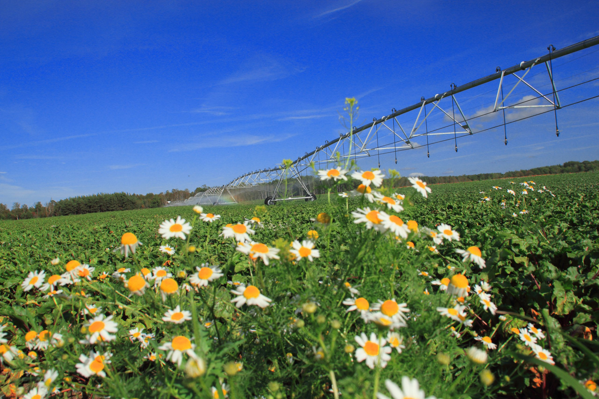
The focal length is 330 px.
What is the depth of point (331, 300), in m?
0.315
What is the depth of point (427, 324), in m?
0.311
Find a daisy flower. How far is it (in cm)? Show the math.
Position in the image: (258, 251)
Opposite edges: (237, 246), (278, 256)
Size in pixels = √((278 − 237)² + (256 − 246)²) = 42 px
Physical size ≈ 3.8 cm
Depth = focal length × physical size ÷ size in pixels = 330 × 3.8 ÷ 42 = 29.9 cm
